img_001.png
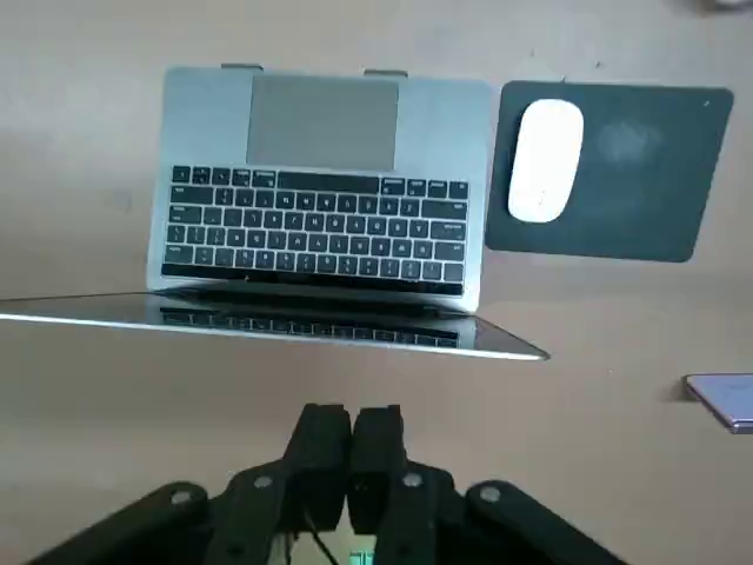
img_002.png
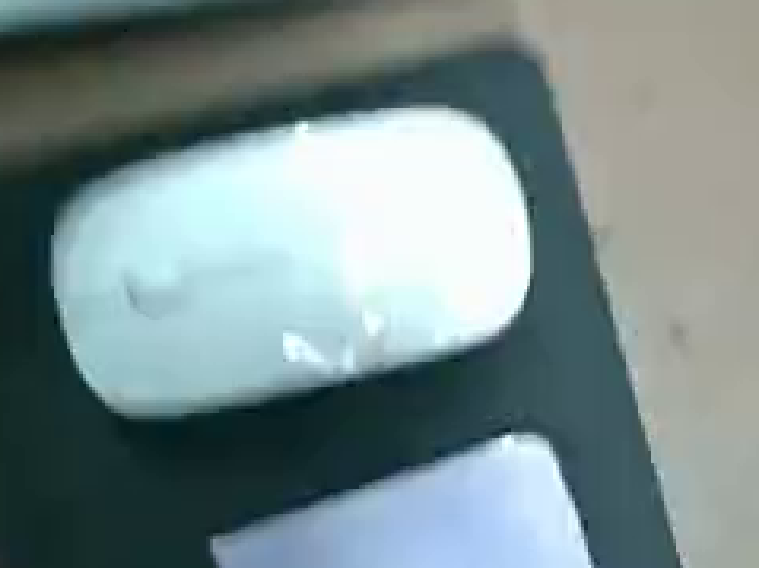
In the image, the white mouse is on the left.
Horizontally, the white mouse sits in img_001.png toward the right.
